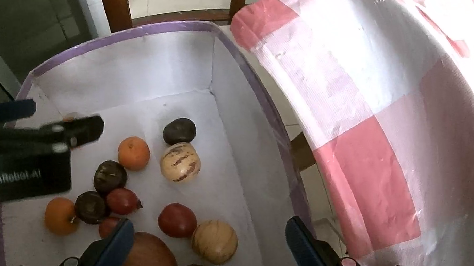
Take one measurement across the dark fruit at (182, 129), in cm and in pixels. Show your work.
Actual size: about 4.0 cm
Edges: (162, 133), (195, 128)
Apparent size = sqrt((195 - 162)^2 + (133 - 128)^2) = 33 px
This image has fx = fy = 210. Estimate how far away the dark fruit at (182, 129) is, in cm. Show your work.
Depth = focal length * actual size / apparent size = 210 * 4.0 / 33 = 25.5 cm
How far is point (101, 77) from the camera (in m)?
0.231
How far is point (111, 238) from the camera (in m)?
0.083
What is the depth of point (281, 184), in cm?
15.3
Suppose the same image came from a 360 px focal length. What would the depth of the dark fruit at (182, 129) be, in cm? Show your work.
Depth = focal length * actual size / apparent size = 360 * 4.0 / 33 = 43.6 cm
